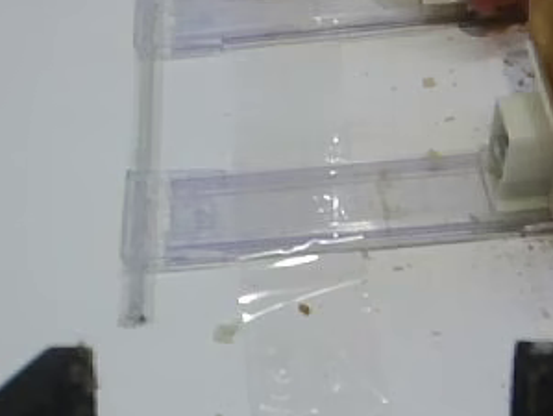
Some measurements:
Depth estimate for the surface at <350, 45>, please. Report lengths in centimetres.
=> 37.3 centimetres
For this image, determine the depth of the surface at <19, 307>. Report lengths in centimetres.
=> 32.1 centimetres
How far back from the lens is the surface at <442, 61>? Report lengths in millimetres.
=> 364 millimetres
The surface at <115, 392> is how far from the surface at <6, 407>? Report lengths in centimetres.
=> 20.7 centimetres
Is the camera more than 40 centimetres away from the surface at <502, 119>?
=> no
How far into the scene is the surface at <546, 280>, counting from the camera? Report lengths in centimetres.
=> 30.7 centimetres
